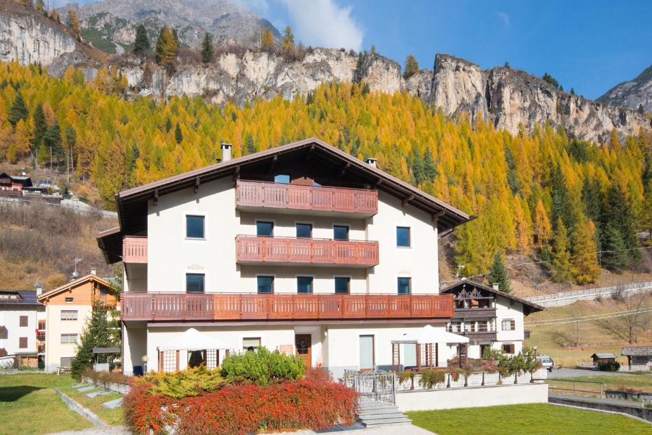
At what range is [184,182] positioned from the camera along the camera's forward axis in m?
28.5

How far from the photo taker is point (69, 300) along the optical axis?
2026 inches

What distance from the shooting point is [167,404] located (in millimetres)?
18578

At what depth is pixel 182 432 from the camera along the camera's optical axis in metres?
18.3

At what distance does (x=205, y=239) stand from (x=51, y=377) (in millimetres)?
20923

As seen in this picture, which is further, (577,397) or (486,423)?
(577,397)

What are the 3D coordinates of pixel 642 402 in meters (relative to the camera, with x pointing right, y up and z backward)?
(12.94, -7.59, -25.72)

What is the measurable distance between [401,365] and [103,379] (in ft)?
45.8

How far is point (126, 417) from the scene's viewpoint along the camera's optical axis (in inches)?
750

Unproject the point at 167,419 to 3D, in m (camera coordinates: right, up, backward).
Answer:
(-4.61, -5.88, -18.30)

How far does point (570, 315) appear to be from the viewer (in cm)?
7894

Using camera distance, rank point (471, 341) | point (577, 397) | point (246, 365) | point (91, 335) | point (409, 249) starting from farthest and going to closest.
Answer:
point (471, 341)
point (91, 335)
point (409, 249)
point (577, 397)
point (246, 365)

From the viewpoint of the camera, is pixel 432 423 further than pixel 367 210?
No

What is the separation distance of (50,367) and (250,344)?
94.4 ft

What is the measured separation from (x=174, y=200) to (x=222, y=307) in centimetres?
545

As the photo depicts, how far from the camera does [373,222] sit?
32.3 metres

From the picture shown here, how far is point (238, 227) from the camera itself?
2981 centimetres

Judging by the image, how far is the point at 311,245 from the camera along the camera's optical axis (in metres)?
29.8

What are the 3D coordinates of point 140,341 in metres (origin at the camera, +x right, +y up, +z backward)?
(-8.87, -5.93, -30.02)

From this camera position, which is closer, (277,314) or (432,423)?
(432,423)

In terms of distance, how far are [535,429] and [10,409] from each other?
20030 millimetres

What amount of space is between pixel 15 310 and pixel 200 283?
38.4 metres

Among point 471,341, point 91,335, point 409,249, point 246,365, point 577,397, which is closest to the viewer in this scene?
point 246,365
